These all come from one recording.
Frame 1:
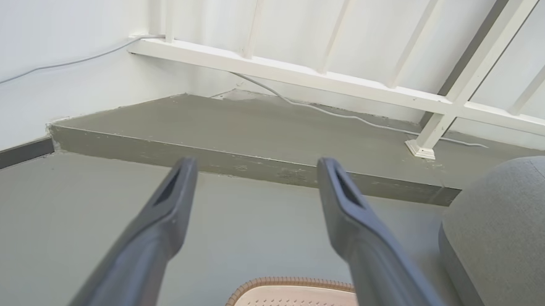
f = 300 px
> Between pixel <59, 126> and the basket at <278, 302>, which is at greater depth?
pixel <59, 126>
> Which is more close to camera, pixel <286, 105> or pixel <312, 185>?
pixel <312, 185>
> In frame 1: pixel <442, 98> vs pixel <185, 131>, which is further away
pixel <442, 98>
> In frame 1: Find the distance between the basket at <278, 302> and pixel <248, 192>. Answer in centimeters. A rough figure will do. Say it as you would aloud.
thirty-two centimetres
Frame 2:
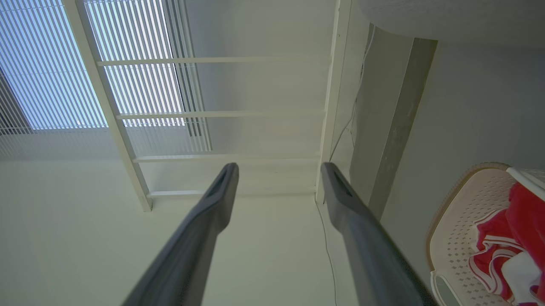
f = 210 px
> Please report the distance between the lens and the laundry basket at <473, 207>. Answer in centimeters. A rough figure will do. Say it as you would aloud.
thirty-nine centimetres
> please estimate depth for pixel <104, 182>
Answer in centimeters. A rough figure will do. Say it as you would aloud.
one hundred five centimetres
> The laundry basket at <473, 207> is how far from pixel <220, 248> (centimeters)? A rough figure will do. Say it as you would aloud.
ninety-one centimetres
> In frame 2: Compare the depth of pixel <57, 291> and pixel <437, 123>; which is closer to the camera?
pixel <437, 123>
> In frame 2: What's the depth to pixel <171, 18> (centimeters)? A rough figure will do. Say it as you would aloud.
seventy-two centimetres
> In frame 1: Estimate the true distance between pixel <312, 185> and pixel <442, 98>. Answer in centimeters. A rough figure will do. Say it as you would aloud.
forty-three centimetres
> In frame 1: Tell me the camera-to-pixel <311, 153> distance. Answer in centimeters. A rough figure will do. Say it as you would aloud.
eighty-one centimetres
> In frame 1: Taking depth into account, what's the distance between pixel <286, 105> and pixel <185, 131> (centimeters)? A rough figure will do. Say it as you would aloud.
thirty-seven centimetres
